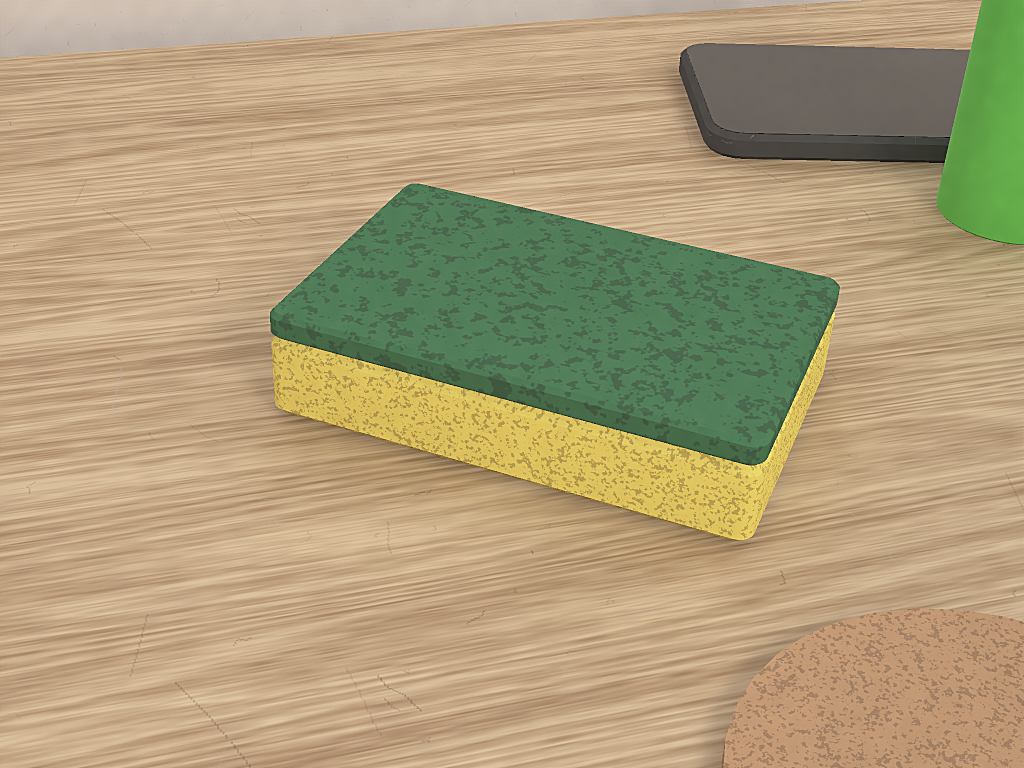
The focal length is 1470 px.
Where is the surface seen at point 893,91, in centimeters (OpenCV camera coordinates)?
(12.1, -9.2, 46.6)

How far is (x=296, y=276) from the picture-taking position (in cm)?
37.1

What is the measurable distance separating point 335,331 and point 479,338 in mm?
30

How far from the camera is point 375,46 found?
1.642 feet

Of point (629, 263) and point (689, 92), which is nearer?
point (629, 263)

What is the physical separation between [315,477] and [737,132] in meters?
0.19

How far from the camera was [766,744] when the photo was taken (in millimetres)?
244

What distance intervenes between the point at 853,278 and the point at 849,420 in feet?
0.21

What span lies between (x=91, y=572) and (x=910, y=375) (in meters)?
0.19

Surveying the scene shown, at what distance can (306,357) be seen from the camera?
0.31m

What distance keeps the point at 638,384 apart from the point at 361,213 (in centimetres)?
13.5

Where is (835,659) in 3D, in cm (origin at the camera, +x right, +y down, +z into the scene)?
(5.7, 4.9, 26.1)

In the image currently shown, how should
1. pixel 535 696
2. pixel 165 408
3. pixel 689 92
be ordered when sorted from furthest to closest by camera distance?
pixel 689 92, pixel 165 408, pixel 535 696

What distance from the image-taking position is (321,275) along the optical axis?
321 mm

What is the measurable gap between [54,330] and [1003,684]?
22.2 centimetres

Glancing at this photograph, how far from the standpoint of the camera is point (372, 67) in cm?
48.5

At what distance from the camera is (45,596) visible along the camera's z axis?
0.27m

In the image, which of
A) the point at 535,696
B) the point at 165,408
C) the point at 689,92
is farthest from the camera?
the point at 689,92

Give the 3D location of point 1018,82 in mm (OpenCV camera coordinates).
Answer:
(130, -77, 379)

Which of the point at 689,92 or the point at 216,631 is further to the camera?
the point at 689,92

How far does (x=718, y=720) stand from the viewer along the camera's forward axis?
0.25 metres

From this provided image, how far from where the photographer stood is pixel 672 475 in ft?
0.94

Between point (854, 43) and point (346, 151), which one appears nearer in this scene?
point (346, 151)
